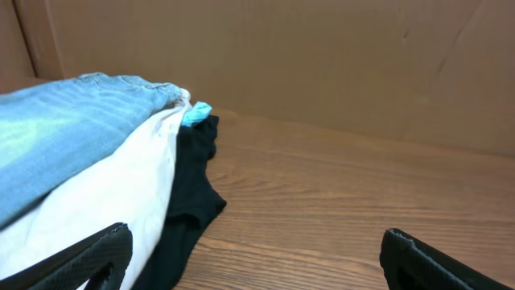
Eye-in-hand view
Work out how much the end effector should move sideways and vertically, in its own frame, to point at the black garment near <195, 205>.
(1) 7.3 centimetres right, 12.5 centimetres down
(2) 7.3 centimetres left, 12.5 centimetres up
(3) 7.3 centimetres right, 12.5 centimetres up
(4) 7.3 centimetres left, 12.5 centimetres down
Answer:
4
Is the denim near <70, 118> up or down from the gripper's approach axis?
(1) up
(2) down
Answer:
2
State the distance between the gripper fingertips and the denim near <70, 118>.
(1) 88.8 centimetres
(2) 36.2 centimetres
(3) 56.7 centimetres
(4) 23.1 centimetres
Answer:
2
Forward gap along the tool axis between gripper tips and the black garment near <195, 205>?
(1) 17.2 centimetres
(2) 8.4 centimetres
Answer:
1
